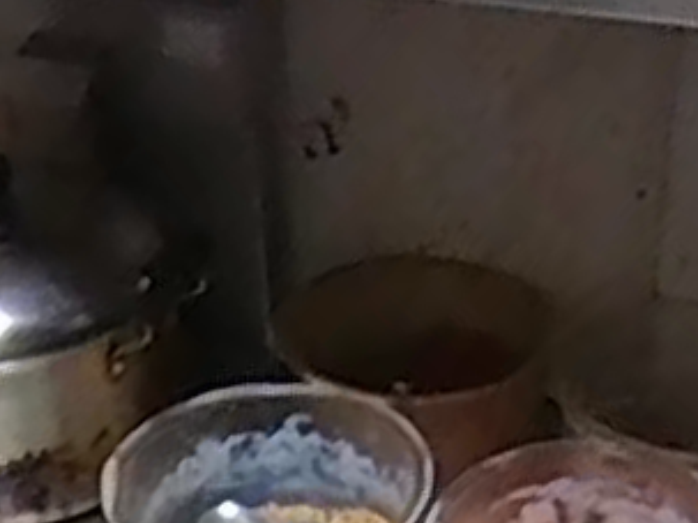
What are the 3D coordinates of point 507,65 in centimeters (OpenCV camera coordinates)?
(10.2, -12.6, 99.9)

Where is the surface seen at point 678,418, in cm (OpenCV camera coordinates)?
(23.1, 11.0, 107.6)

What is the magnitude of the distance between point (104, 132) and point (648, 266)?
36.6 centimetres

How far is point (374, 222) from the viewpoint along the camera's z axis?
1102 millimetres

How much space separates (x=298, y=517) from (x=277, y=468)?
0.111ft

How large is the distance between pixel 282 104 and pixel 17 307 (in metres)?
0.25

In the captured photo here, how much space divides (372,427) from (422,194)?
20.6 cm

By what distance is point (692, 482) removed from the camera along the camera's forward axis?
885mm

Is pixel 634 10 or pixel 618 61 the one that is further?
pixel 618 61

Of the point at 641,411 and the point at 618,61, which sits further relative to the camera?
the point at 641,411

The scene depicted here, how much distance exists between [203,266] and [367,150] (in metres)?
0.14

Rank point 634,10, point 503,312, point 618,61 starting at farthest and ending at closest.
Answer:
point 503,312 → point 618,61 → point 634,10

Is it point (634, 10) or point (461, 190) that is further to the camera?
point (461, 190)

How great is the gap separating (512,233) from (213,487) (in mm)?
269

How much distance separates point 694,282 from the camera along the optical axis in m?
1.03

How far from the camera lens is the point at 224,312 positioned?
107.9 cm

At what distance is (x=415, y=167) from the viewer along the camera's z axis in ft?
3.52

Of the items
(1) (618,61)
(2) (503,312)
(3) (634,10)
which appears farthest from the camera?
(2) (503,312)

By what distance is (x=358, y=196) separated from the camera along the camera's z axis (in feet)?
3.60

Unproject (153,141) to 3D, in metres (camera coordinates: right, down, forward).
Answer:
(-0.124, -0.076, 1.030)

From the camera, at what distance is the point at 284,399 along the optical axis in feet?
3.11

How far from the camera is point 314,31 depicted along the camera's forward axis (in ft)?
3.40

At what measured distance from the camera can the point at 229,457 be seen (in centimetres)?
96.2
